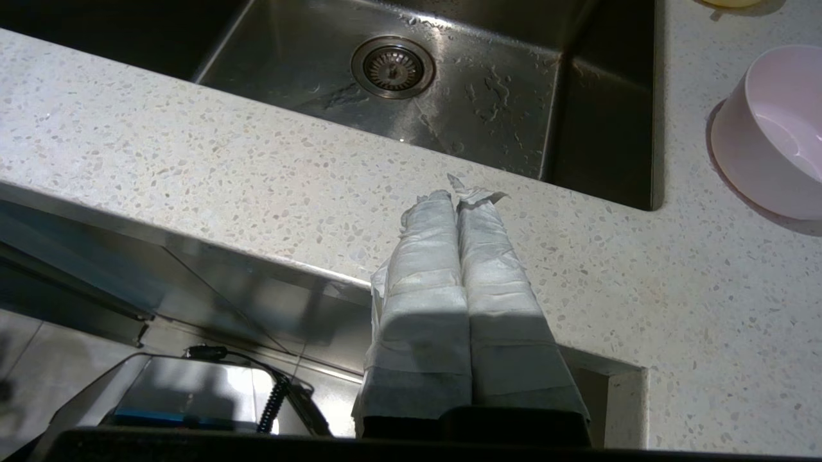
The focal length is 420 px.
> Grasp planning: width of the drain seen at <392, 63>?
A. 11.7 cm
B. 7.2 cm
A
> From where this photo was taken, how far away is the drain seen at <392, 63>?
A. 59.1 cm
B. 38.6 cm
A
